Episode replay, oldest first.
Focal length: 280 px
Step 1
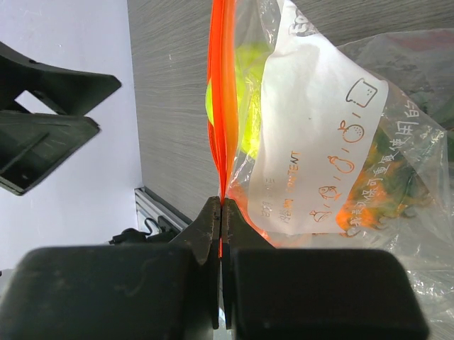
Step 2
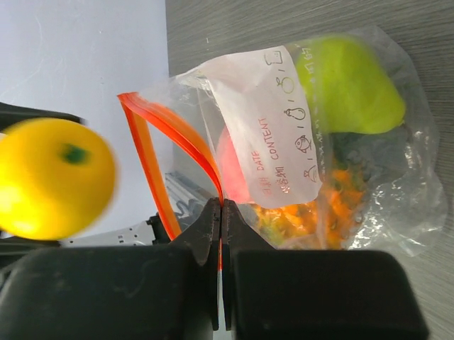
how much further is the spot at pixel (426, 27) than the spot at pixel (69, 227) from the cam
7.5 centimeters.
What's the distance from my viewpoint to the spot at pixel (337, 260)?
3.4 centimeters.
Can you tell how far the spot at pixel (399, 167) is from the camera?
26.5 centimeters.
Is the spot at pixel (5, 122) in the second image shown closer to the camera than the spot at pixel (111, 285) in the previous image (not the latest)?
No.
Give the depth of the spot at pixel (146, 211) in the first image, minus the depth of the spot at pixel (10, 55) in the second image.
18.3 centimeters.
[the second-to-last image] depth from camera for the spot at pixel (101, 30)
73.9 centimeters.
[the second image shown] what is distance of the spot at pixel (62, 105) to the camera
72.3 centimeters.
